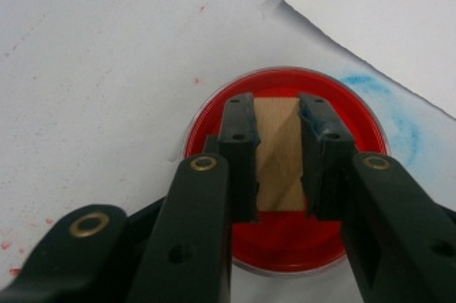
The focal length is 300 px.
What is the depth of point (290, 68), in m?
0.117
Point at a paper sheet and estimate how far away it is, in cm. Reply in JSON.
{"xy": [449, 33], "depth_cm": 13.3}
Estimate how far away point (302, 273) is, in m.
0.101
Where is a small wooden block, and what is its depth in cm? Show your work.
Position in the image: (277, 152)
Endpoints: (277, 98), (280, 211)
Size in the image = √((280 - 277)² + (211 - 98)²) = 113 px
Physical size ≈ 3.8 cm
Distance from the camera = focal length · physical size / size in the image = 300 · 3.8 / 113 = 10.1 cm
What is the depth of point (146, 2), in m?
0.141
